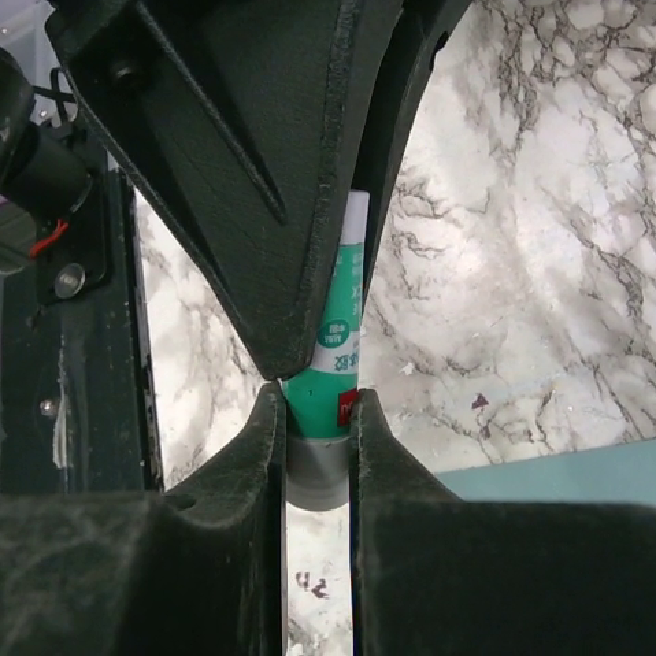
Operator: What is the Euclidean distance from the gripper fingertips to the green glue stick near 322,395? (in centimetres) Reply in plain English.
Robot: The green glue stick near 322,395 sits 2.1 cm from the gripper's fingertips.
